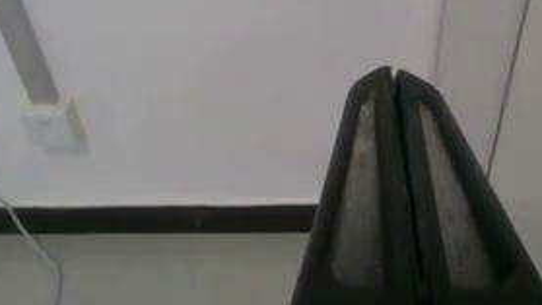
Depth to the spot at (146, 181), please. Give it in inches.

37.4in from the camera.

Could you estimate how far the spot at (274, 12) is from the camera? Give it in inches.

28.7in or so.

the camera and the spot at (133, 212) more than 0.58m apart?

Yep

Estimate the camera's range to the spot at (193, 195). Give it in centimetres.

I'd estimate 96.6cm.

